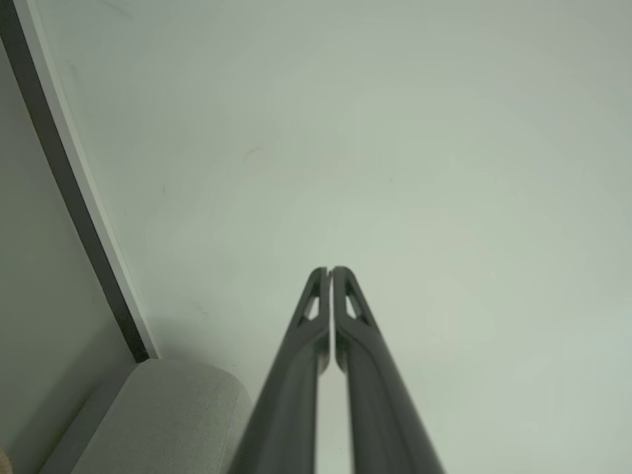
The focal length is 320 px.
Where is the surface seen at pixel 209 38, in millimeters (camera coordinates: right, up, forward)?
(-161, 299, 486)

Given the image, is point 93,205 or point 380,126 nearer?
point 380,126

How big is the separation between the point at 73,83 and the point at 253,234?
391 mm

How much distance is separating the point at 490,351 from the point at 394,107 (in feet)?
2.116

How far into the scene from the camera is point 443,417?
3.006ft

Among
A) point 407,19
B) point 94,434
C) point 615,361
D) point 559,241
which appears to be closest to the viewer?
point 407,19

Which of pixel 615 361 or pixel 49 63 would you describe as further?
pixel 615 361

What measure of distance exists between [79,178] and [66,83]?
0.165 m

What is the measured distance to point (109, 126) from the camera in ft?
1.826

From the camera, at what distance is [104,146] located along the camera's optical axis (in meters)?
0.574

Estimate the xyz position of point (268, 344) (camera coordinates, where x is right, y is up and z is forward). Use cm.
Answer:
(-12.2, -27.5, 80.0)

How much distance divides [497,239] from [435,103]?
11.82 inches

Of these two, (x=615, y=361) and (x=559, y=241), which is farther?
(x=615, y=361)

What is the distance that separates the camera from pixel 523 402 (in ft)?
2.855

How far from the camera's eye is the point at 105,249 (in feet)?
2.201

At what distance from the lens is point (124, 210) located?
0.637m

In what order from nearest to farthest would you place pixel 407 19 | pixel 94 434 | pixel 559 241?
pixel 407 19, pixel 94 434, pixel 559 241

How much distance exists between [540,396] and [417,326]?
0.478m

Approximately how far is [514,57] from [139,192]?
2.240ft

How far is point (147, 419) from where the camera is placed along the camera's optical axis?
0.557 meters

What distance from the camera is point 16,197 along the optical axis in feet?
1.712

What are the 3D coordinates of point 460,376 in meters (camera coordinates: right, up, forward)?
(0.390, -0.378, 0.828)

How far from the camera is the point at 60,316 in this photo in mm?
606
